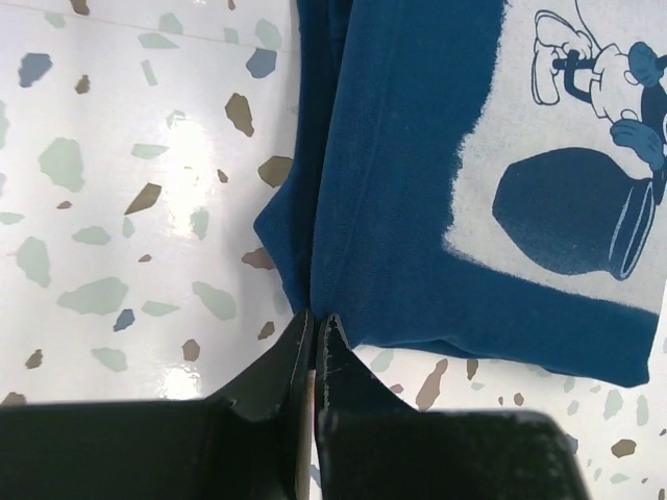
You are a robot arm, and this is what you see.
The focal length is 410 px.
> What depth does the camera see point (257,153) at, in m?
0.188
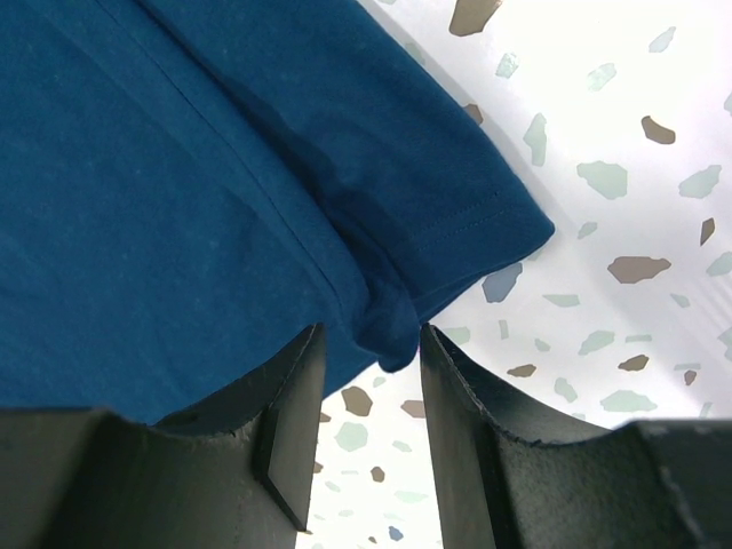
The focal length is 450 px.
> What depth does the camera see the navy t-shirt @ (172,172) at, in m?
0.184
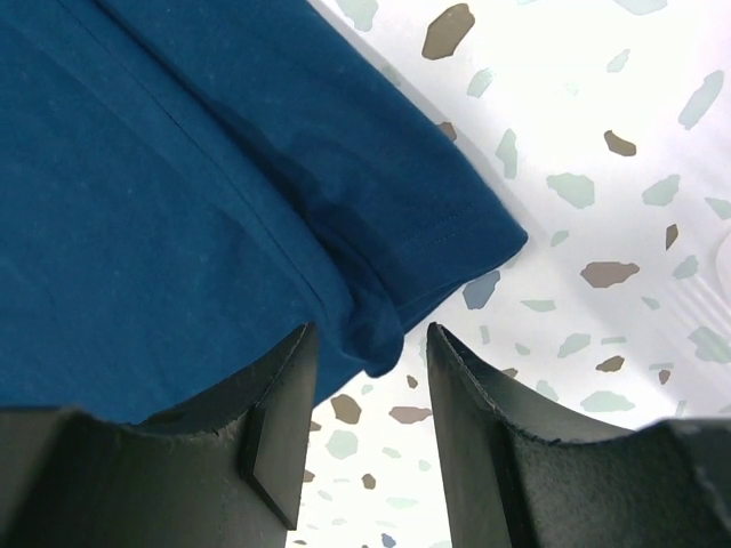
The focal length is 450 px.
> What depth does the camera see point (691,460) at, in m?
0.032
